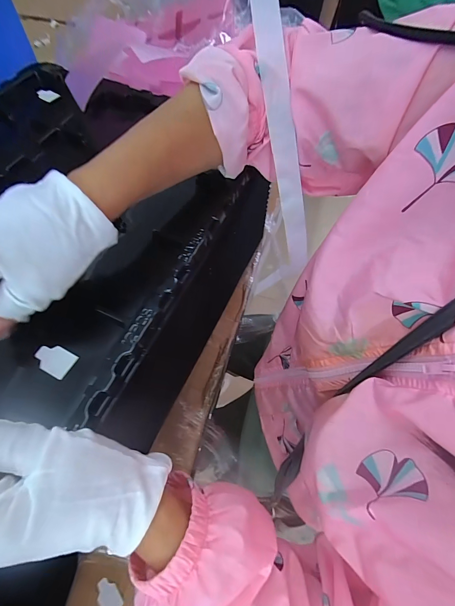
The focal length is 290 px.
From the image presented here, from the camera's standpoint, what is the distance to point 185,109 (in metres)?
0.207

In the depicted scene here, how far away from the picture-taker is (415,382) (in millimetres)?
190

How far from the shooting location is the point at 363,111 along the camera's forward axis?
0.622ft

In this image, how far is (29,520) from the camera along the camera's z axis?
0.435 ft

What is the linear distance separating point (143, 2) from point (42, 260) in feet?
2.091

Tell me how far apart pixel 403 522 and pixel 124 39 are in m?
0.572

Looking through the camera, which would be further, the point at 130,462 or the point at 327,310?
the point at 327,310

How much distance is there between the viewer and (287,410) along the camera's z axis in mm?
397

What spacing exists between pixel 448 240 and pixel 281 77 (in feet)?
0.544

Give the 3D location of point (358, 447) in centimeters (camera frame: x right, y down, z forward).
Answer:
(9.2, 10.2, 20.5)

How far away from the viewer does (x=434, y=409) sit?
16.0 cm

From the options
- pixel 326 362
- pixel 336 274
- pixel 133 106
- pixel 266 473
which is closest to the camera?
pixel 336 274

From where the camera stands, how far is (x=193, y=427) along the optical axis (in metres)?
0.335

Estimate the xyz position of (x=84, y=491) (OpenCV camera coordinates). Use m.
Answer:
(-0.072, 0.095, 0.146)

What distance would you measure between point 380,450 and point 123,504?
0.534 feet

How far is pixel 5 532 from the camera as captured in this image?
0.131 m

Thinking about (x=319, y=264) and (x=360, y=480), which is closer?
(x=360, y=480)

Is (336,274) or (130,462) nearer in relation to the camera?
(130,462)

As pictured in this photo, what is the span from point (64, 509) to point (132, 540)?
0.044m

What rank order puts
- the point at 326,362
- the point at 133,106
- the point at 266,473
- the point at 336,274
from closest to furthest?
the point at 336,274 < the point at 326,362 < the point at 133,106 < the point at 266,473

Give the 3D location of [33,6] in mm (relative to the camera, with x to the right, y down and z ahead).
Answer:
(-751, -1152, 1127)

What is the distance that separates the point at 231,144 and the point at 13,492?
255 millimetres

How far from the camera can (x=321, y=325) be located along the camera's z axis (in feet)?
0.858
